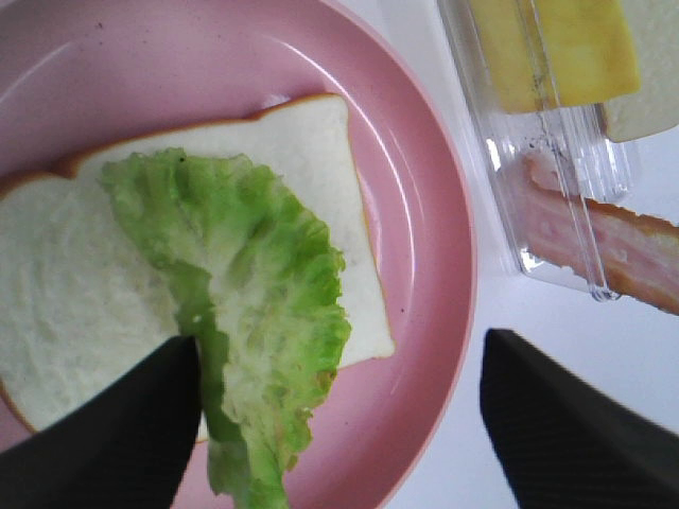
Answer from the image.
**Question:** What is the pink plate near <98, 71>'s position relative to the fingertips, in the tool frame?
**Answer:** Left 7.4 cm, up 6.0 cm and forward 7.3 cm.

**Question:** In order to align with the bread slice near <88, 306>, should the arm translate left or right?
**Answer:** Left.

**Question:** What is the depth gap between the gripper fingertips and the bread slice near <88, 306>, along the approach direction only?
**Answer:** 3.3 cm.

